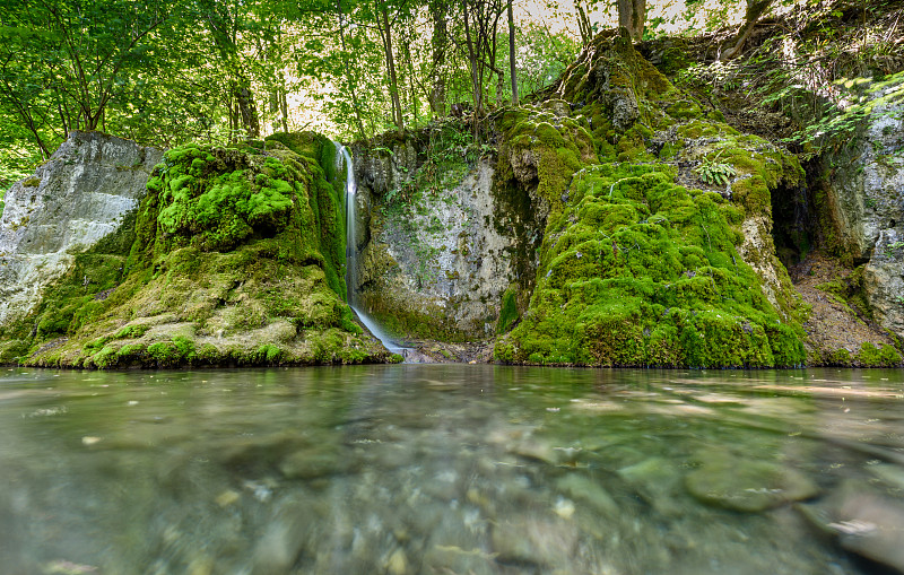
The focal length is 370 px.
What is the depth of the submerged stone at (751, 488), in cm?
102.6
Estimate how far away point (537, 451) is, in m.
1.357
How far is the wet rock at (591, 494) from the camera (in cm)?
101.2
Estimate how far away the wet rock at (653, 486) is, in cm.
106.3
